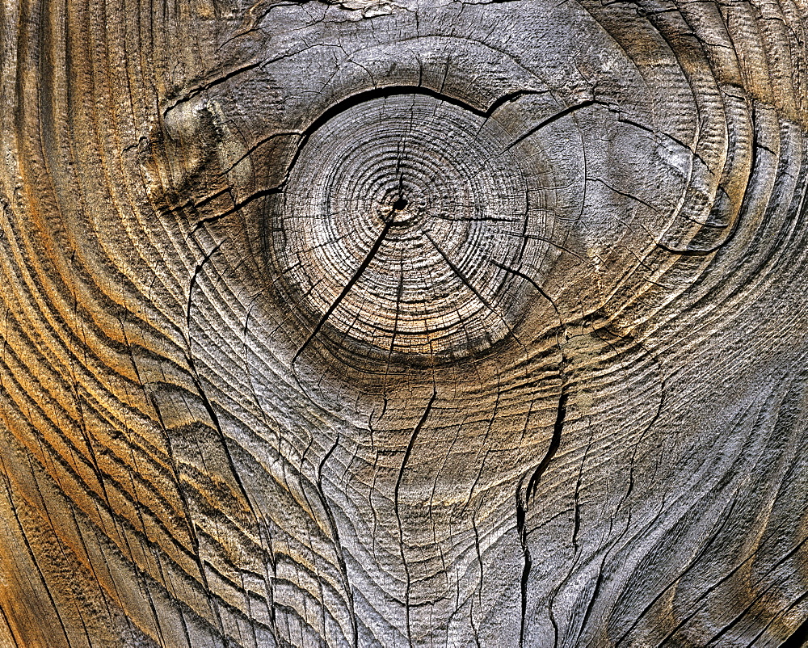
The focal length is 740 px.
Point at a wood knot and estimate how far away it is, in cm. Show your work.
Location: (405, 233)
Edges: (298, 356), (497, 124)
Apparent size = sqrt((497 - 298)^2 + (356 - 124)^2) = 306 px
Real size ≈ 4.6 cm
Depth = focal length * real size / apparent size = 740 * 4.6 / 306 = 11.1 cm
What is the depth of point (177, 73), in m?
0.113
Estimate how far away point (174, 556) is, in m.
0.118
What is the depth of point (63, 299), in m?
0.116
